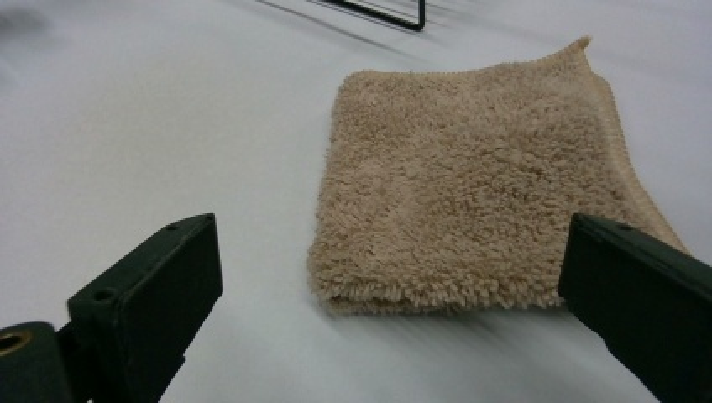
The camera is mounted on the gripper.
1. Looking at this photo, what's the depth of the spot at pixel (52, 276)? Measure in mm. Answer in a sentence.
Its depth is about 170 millimetres.
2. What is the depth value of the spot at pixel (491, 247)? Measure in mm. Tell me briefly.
126 millimetres.
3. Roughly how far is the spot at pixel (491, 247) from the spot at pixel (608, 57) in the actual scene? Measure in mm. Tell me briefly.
Best guess: 157 millimetres.
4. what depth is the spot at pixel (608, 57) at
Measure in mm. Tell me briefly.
Depth: 204 millimetres.
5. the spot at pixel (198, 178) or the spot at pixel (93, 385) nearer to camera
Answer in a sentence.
The spot at pixel (93, 385) is the nearer one.
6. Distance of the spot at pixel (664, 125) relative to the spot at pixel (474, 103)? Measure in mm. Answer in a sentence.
I get 91 millimetres.
